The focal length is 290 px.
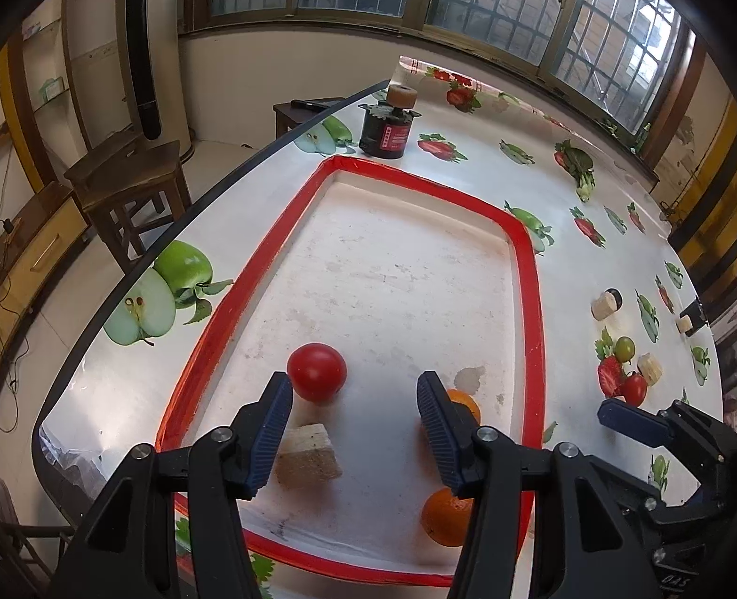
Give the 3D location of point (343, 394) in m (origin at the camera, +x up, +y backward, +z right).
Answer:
(-0.056, -0.165, -0.014)

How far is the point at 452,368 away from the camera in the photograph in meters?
0.188

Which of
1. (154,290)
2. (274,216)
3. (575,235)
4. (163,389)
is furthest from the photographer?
(575,235)

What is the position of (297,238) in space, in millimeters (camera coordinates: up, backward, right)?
(49, -225, -57)

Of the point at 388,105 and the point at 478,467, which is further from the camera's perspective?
the point at 388,105

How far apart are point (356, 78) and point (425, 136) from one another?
1.087 m

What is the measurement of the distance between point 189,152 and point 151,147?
319 millimetres

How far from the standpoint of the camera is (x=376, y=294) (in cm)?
20.9

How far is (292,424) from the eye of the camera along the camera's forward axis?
0.492ft

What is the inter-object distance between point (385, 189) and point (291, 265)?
127 mm

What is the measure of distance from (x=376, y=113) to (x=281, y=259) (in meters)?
0.214

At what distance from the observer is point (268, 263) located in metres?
0.190

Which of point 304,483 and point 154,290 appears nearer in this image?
point 304,483

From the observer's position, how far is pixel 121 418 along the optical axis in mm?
117

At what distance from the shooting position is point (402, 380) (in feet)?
0.580

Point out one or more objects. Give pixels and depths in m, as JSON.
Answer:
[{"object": "red-rimmed white tray", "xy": [526, 296], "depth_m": 0.220}, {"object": "pale sponge-like block", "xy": [310, 454], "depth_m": 0.118}, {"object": "cork", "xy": [402, 96], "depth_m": 0.262}, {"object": "red tomato", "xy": [317, 371], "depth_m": 0.143}]

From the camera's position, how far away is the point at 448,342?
19.8 cm

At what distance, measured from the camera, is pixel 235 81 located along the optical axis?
119.5cm
